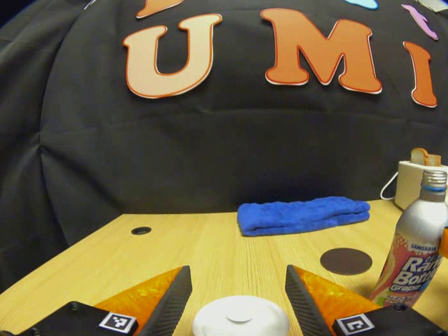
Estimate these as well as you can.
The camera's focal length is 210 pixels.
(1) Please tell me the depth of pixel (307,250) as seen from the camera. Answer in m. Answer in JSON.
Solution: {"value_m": 0.369}
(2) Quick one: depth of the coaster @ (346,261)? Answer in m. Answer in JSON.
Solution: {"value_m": 0.288}
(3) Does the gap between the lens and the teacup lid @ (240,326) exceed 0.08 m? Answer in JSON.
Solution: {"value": true}
